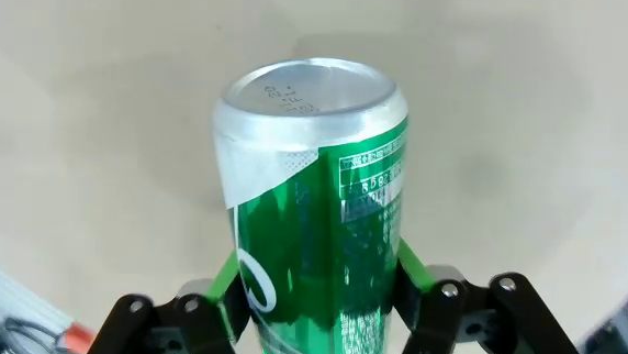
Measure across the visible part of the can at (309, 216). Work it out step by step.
True span ≈ 4.3 cm
Opposite edges: (230, 216), (400, 216)
Apparent span = 400 - 230 = 170 px
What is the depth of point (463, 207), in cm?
21.5
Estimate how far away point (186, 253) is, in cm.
22.8
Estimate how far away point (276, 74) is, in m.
0.10
